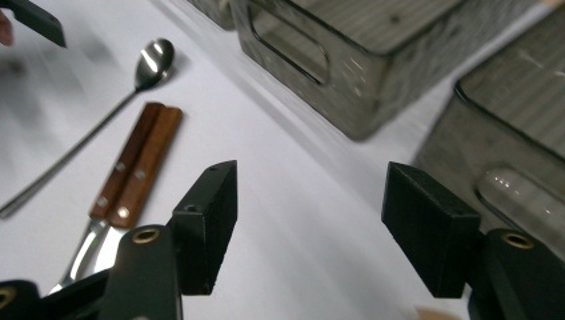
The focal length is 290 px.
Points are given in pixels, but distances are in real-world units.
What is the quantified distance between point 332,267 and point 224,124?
12.9 cm

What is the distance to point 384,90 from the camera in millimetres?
163

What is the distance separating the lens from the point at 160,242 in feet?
0.209

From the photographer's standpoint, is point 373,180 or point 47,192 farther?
point 47,192

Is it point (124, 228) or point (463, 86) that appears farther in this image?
point (124, 228)

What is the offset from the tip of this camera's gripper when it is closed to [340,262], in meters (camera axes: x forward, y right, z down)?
(0.052, 0.024, 0.051)

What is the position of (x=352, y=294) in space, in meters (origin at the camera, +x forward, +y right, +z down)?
(0.155, 0.038, 0.072)

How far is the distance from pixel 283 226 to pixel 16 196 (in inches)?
7.74

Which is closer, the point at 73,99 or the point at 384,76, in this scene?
the point at 384,76

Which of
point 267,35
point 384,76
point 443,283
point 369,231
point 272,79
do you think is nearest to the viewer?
point 443,283

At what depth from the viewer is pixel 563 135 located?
0.188 m

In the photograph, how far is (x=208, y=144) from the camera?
8.50 inches

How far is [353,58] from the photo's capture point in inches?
5.93

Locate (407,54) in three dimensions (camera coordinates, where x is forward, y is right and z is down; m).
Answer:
(0.148, 0.064, -0.054)

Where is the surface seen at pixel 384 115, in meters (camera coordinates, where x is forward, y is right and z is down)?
(0.193, 0.068, -0.030)

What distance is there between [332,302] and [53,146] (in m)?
0.241

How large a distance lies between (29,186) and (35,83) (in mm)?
122

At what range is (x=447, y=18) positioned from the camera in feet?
0.496

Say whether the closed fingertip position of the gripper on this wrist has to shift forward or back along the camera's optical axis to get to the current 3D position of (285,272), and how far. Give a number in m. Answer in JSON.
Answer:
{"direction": "forward", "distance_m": 0.052}

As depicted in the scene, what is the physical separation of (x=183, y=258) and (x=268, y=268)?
105 millimetres

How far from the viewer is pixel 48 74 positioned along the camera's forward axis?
280 mm

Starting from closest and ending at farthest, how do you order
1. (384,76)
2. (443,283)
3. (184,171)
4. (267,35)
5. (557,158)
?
(443,283) → (557,158) → (384,76) → (184,171) → (267,35)

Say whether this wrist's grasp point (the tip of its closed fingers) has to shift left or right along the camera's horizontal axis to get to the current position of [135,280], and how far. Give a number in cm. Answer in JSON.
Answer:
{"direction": "left", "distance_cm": 3.6}

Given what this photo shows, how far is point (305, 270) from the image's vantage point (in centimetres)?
16.4

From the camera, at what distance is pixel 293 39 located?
0.266 m

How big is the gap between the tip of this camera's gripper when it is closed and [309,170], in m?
0.084
